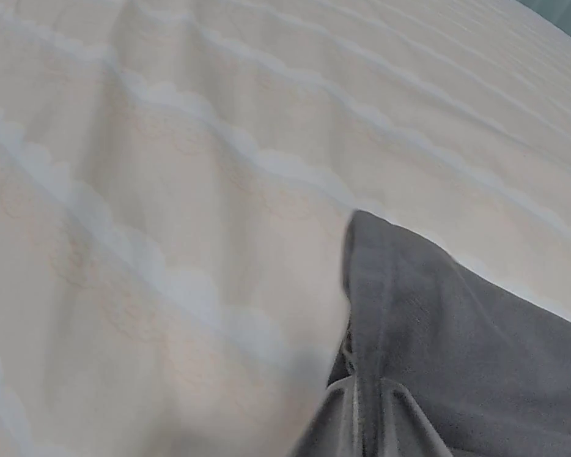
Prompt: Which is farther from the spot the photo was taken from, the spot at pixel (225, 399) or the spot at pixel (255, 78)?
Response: the spot at pixel (255, 78)

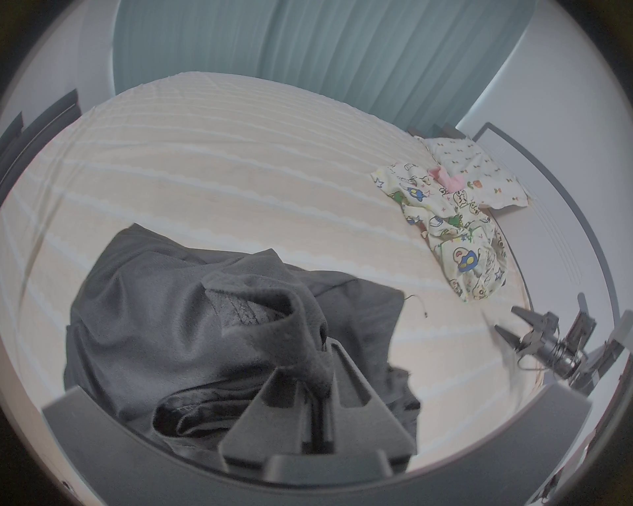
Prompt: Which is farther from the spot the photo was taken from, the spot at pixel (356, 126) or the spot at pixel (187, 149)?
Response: the spot at pixel (356, 126)

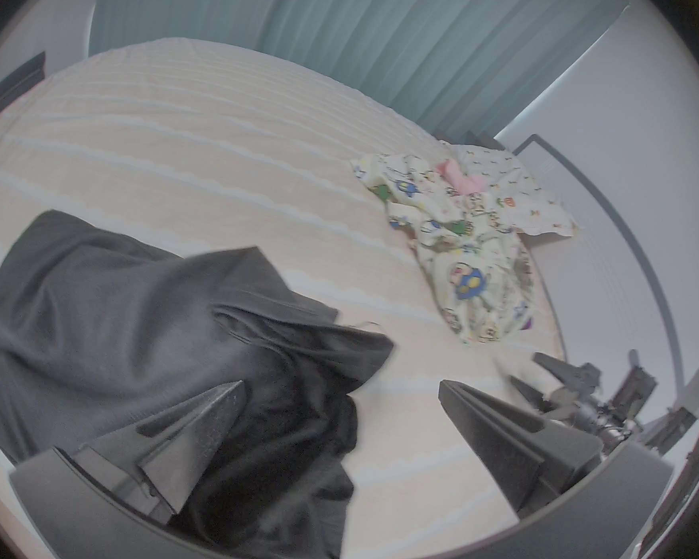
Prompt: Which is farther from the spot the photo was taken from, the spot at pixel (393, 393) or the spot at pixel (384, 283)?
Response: the spot at pixel (384, 283)

